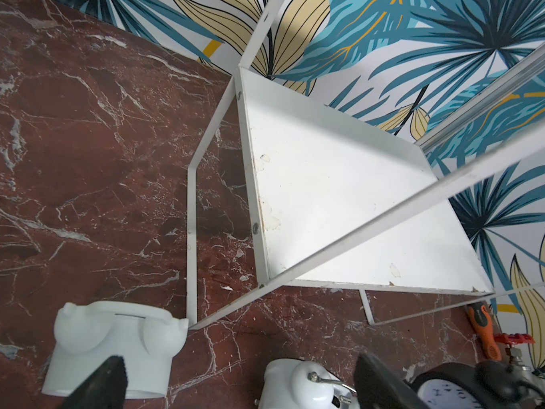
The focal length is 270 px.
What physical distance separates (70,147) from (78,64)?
14.3 centimetres

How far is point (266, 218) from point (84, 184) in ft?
0.765

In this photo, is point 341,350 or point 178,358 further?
point 341,350

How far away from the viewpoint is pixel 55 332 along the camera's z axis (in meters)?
0.152

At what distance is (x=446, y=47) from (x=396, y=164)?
469 mm

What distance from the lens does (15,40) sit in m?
0.319

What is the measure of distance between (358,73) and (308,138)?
471mm

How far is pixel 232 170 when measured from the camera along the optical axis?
42.3cm

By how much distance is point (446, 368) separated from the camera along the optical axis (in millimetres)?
305

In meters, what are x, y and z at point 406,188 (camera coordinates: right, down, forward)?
(0.151, -0.016, 0.331)

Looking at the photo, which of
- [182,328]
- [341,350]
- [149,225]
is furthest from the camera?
[341,350]

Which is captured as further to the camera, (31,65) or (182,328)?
(31,65)

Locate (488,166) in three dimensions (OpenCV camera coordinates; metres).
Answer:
(0.064, -0.011, 0.089)

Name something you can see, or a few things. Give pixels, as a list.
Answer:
- white twin-bell clock [113, 349]

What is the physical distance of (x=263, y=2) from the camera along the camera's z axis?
492mm

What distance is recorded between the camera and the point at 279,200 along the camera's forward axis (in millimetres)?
204

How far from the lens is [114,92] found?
0.368 m

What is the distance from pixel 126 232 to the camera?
0.285 meters
